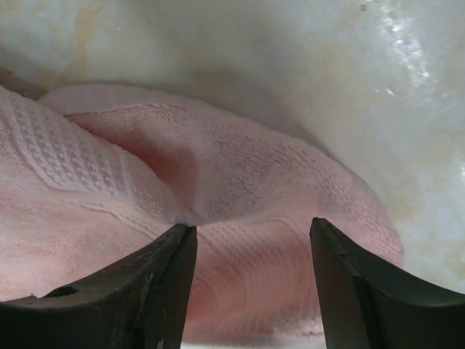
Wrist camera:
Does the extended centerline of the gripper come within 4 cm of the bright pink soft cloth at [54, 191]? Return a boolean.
False
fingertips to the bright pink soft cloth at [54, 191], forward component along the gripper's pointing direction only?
0.6 cm ahead.
